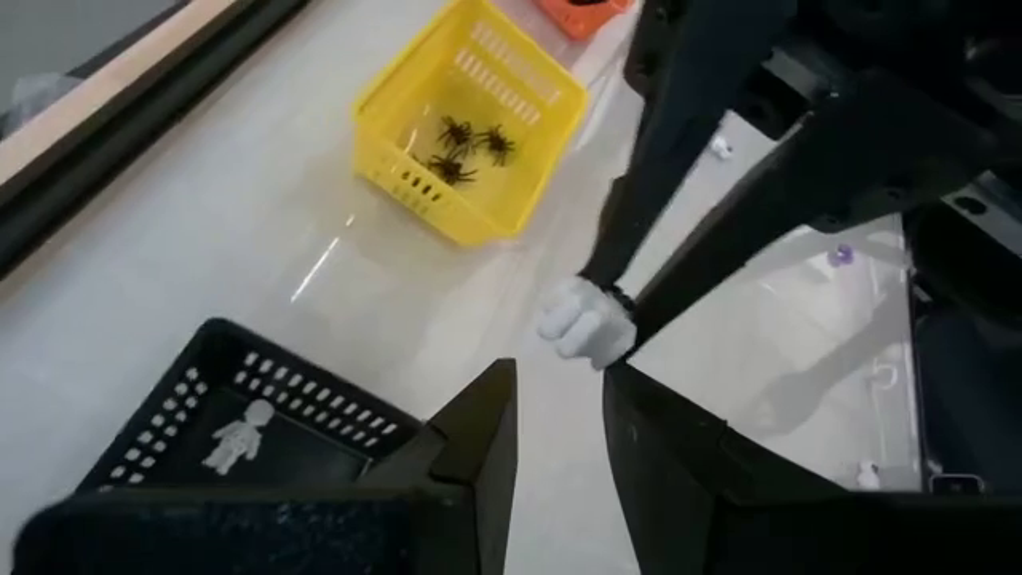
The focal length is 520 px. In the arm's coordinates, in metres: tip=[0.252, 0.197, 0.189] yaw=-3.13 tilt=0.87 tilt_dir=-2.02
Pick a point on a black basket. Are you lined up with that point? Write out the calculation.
Black basket: at (336, 428)
Spot straight below the gripper: (364, 460)
Gap right in the image ~ -0.018 m
Gap up in the image ~ 0.013 m
Image right, in the arm's axes = (cos(yaw), sin(yaw)) = (cos(-3.13), sin(-3.13)) = (-1.000, -0.012)
Image up, in the arm's axes = (-sin(yaw), cos(yaw)) = (0.012, -1.000)
Move = gap right * image right + gap up * image up = -0.018 * (-1.000, -0.012) + 0.013 * (0.012, -1.000) = (0.018, -0.013) m
New position = tip + move = (0.252, 0.197) + (0.018, -0.013) = (0.270, 0.184) m
Length of the move = sqrt(0.018**2 + (-0.013)**2) = 0.022 m
Lined up (within 0.02 m)? 0.022 >= 0.02, so no
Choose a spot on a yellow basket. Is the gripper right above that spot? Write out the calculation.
Yellow basket: at (473, 74)
Spot straight below the gripper: (364, 460)
Gap right in the image ~ 0.045 m
Gap up in the image ~ 0.273 m
Image right, in the arm's axes = (cos(yaw), sin(yaw)) = (cos(-3.13), sin(-3.13)) = (-1.000, -0.012)
Image up, in the arm's axes = (-sin(yaw), cos(yaw)) = (0.012, -1.000)
Move = gap right * image right + gap up * image up = 0.045 * (-1.000, -0.012) + 0.273 * (0.012, -1.000) = (-0.042, -0.274) m
New position = tip + move = (0.252, 0.197) + (-0.042, -0.274) = (0.210, -0.077) m
Length of the move = sqrt((-0.042)**2 + (-0.274)**2) = 0.277 m
Lined up (within 0.02 m)? 0.277 >= 0.02, so no
